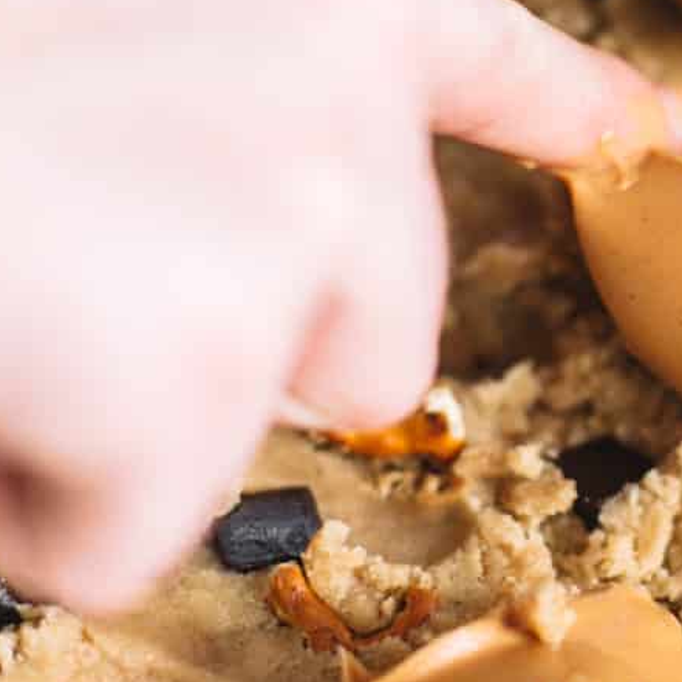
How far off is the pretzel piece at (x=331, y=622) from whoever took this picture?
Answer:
Maybe 48.3cm.
